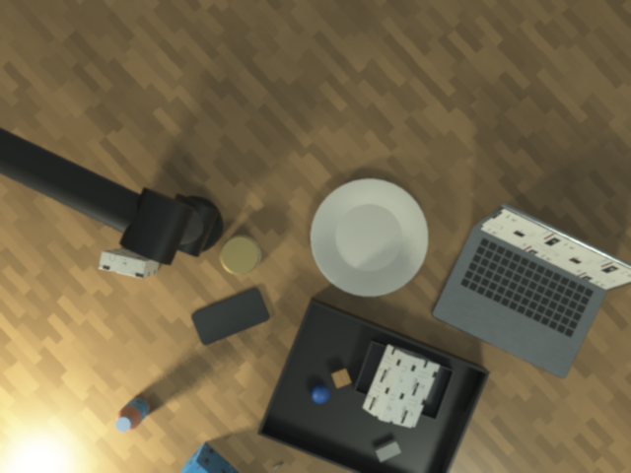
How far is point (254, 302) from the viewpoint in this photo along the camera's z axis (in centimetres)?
191.3

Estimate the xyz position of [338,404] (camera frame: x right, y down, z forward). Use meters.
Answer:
(0.050, 0.362, 1.924)

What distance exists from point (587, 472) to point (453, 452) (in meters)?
0.312

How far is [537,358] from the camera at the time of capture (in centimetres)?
191.2

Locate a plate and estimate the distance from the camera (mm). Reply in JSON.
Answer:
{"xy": [369, 237], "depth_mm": 1914}

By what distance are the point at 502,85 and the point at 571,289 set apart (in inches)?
18.13

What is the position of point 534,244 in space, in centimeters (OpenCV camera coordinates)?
(45.1, 1.7, 183.8)

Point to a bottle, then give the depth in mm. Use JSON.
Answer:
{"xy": [132, 414], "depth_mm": 1804}

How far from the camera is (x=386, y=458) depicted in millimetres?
1900

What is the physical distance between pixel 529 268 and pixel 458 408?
0.337m

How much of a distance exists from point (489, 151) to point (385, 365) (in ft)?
1.664

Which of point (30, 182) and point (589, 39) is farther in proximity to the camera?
point (589, 39)

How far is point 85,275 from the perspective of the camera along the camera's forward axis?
75.61 inches

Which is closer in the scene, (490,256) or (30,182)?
(30,182)

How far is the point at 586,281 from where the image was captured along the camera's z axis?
1.908 meters

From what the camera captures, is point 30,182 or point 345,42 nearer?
point 30,182

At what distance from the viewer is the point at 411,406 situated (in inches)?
72.91

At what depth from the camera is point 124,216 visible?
1458 millimetres

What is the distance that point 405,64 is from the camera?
1.910 meters
